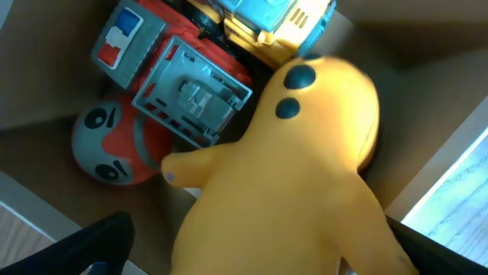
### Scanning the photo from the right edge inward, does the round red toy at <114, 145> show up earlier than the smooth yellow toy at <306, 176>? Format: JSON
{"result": "no"}

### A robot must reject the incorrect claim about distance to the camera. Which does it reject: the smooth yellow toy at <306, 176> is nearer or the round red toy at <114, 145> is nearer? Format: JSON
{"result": "the round red toy is nearer"}

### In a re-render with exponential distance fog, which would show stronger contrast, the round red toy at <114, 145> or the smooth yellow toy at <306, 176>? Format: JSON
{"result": "the smooth yellow toy"}

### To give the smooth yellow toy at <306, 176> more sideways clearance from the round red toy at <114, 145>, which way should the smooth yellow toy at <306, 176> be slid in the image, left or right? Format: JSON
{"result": "right"}

